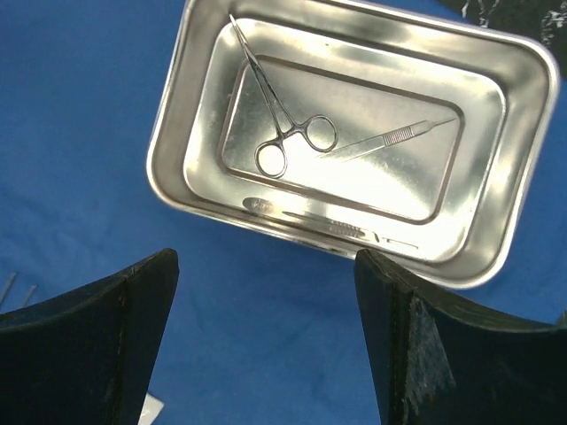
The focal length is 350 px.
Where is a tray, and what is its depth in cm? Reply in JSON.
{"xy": [434, 199], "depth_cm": 25.8}
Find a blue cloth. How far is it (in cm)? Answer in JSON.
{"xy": [262, 347], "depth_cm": 27.0}
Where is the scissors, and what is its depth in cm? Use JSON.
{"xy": [317, 119], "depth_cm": 26.4}
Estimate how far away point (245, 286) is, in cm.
27.1
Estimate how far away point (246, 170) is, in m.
0.270
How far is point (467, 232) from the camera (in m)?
0.257
